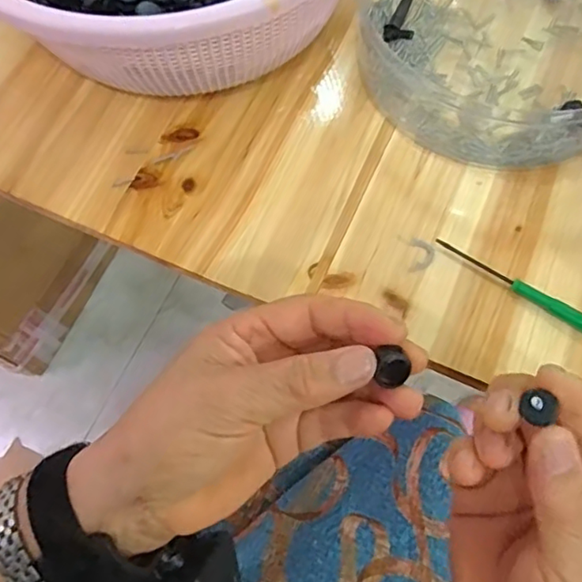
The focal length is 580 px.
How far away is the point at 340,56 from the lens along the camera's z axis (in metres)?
0.41

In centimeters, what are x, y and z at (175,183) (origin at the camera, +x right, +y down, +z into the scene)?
(-7.5, -7.0, 37.5)

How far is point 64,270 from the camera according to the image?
40.37 inches

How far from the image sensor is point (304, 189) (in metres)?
0.37

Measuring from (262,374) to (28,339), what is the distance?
0.93 meters

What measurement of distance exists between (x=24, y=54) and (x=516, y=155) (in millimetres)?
356

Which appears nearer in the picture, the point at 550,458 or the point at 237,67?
the point at 550,458

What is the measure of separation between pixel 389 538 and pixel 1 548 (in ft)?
1.12

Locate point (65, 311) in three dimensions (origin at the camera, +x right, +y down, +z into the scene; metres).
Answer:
(-0.437, 0.040, 1.142)

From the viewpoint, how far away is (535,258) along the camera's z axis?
0.34m

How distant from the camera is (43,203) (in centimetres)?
38.0

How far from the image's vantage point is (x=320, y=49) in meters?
0.41

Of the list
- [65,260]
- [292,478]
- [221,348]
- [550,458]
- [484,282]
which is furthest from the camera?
[65,260]

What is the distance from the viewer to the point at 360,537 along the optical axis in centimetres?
50.0

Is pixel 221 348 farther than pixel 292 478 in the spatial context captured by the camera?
No

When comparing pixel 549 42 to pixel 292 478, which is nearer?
pixel 549 42

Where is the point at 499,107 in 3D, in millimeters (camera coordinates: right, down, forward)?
(137, -121, 374)

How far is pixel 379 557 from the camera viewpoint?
49.0 centimetres

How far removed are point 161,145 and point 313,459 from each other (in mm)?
332

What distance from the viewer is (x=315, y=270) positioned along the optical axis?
347 millimetres

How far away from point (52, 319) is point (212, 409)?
0.97 m

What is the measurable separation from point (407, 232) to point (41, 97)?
0.27m

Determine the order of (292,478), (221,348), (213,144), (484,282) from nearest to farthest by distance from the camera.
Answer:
(221,348)
(484,282)
(213,144)
(292,478)
